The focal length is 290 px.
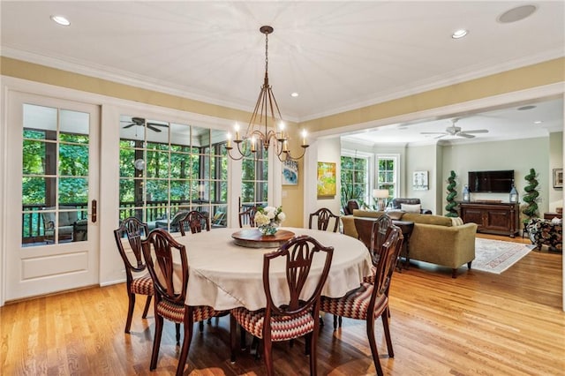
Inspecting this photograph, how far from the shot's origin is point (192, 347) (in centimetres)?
234

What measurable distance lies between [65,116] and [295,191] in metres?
3.77

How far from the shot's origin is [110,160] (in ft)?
12.0

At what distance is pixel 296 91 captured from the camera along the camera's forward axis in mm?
4340

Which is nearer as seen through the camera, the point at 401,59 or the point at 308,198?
the point at 401,59

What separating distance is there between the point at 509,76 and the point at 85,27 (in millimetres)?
4384

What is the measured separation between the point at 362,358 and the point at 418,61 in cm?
309

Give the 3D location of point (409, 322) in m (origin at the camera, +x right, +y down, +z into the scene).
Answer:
(1.19, 1.27, 2.75)

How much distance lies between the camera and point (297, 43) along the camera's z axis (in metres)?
2.89

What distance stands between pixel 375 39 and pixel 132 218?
114 inches

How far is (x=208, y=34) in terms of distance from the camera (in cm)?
273

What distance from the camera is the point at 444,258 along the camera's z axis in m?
4.12

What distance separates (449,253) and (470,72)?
2370mm

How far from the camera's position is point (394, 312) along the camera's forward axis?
298 centimetres

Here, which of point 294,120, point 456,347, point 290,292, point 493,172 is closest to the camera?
point 290,292

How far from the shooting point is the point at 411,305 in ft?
10.3

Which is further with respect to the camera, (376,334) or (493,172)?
(493,172)

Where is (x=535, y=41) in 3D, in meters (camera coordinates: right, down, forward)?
(2.44, -1.42, 2.81)

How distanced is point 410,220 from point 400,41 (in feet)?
8.89

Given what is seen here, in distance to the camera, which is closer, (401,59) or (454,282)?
(401,59)

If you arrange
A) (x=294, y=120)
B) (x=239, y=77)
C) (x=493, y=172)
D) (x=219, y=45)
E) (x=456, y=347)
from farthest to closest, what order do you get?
(x=493, y=172)
(x=294, y=120)
(x=239, y=77)
(x=219, y=45)
(x=456, y=347)

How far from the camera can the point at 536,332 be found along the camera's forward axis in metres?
2.58

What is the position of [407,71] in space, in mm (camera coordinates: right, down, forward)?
(1528, -1431, 3568)
